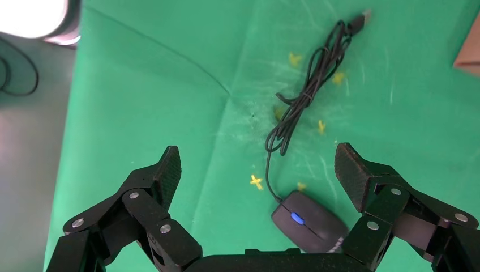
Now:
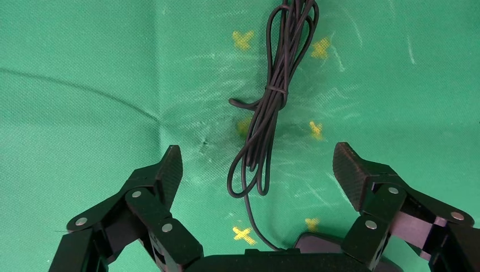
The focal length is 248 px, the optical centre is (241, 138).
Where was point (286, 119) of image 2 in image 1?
[305, 115]
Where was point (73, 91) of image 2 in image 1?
[184, 61]
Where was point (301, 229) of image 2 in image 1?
[293, 188]
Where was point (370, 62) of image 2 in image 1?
[365, 94]
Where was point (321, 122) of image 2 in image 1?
[325, 123]
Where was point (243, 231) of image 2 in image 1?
[257, 179]
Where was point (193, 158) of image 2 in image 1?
[242, 123]
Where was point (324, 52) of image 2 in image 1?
[340, 80]
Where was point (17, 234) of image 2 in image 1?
[119, 141]
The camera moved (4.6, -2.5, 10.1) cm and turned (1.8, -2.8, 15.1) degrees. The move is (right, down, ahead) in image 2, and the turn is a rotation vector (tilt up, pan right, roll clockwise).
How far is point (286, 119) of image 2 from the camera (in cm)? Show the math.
Same point in image 1: (305, 115)
Lens distortion: small
Without the rotation = (305, 115) rotated by (-1.8, 2.8, -15.1) degrees = (310, 105)
Shift in x = 310 - 286 = 24 px
Pixels from centre = 310 - 241 = 69 px
Depth = (focal length * move right - pixels from centre * move ahead) / shift = (248 * 4.6 - 69 * 10.1) / 24 = (1140.8 - 696.9) / 24 = 443.9 / 24 = 18.5 cm
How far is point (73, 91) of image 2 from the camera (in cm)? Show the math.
Same point in image 1: (184, 61)
Lens distortion: small
Without the rotation = (184, 61) rotated by (-1.8, 2.8, -15.1) degrees = (180, 86)
Shift in x = 180 - 73 = 107 px
Pixels from centre = 180 - 241 = -61 px
Depth = (focal length * move right - pixels from centre * move ahead) / shift = (248 * 4.6 - (-61) * 10.1) / 107 = (1140.8 - (-616.1)) / 107 = 1756.9 / 107 = 16.4 cm
